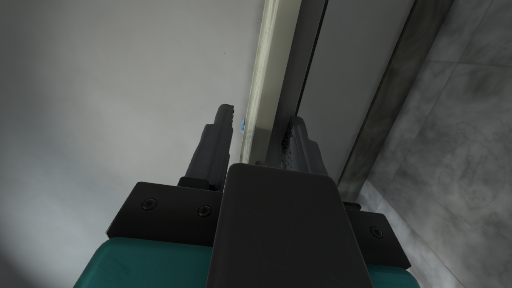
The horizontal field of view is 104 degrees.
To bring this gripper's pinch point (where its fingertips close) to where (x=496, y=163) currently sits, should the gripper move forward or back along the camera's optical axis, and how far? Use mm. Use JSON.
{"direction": "forward", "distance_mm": 407}

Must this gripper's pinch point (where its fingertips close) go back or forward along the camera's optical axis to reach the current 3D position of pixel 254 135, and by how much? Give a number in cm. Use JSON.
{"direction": "back", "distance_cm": 2.3}

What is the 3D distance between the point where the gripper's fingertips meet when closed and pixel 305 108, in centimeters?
82.8

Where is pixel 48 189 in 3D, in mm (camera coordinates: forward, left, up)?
(1109, 1141, -250)

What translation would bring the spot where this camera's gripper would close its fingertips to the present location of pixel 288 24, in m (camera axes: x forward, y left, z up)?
(-0.050, -0.015, 0.049)

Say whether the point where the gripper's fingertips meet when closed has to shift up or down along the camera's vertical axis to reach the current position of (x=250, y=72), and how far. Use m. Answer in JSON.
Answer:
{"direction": "up", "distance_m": 0.293}

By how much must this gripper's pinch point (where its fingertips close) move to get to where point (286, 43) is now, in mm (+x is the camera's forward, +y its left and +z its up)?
(-46, -14, 41)

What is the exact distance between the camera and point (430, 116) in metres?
0.784

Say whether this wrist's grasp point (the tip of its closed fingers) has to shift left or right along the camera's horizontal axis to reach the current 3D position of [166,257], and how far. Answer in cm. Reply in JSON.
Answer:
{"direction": "left", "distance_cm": 2.6}

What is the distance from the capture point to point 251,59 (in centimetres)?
84.7

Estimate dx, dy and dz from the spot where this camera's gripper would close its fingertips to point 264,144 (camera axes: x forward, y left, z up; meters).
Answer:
(-0.021, -0.003, -0.015)

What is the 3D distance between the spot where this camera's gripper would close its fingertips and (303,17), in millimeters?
80

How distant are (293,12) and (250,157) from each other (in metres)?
0.089

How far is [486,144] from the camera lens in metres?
0.594

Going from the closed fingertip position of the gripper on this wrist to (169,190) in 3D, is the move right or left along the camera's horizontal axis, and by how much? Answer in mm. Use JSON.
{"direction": "left", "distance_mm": 33}

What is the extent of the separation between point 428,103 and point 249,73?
0.731m

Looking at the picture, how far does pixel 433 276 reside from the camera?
682mm

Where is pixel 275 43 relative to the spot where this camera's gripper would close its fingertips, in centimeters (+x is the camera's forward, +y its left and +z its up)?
(-4.6, -0.8, 4.1)

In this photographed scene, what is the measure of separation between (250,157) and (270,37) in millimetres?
76

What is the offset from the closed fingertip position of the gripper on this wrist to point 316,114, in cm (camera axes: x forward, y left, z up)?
(79.5, -28.3, 12.5)
